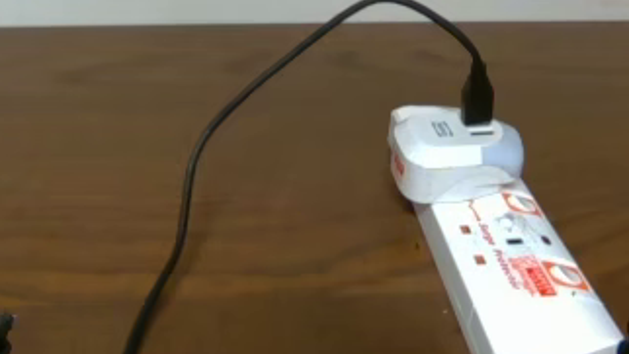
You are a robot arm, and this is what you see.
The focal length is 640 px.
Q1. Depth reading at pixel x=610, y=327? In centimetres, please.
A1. 28.5 centimeters.

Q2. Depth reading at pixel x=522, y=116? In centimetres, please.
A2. 48.1 centimeters.

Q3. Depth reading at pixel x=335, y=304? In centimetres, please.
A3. 32.3 centimeters.

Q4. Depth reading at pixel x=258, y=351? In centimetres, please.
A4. 29.9 centimeters.

